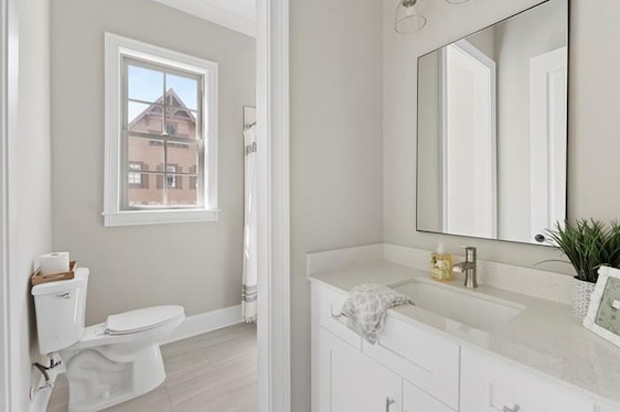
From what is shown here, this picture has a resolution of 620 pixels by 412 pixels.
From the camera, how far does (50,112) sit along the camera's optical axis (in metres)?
2.14

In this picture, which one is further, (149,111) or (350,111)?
(149,111)

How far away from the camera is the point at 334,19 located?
161 cm

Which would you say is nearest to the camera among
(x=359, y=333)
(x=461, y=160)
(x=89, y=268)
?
(x=359, y=333)

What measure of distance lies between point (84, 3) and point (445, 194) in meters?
2.79

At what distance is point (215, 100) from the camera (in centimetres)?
281

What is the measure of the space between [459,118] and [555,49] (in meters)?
0.42

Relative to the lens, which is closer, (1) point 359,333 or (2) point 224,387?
(1) point 359,333

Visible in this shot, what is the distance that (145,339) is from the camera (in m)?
1.95

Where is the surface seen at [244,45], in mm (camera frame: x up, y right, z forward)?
(1527, -620, 2985)

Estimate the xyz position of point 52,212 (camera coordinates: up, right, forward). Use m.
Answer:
(-0.04, -1.76, 2.20)

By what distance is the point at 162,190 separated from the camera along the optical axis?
2.69 metres

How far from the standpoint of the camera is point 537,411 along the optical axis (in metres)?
0.75

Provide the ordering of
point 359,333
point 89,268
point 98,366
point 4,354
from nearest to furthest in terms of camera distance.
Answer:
point 4,354 → point 359,333 → point 98,366 → point 89,268

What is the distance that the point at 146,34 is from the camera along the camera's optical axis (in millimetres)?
2535

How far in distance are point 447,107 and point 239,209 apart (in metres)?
2.05

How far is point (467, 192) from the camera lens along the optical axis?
1459 millimetres

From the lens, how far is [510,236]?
1.30 meters

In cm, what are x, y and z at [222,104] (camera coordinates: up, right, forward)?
(92, -79, 285)

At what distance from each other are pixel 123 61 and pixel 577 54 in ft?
9.50

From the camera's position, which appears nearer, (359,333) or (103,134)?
(359,333)

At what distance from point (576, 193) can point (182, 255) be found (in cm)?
266

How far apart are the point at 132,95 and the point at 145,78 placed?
0.59ft
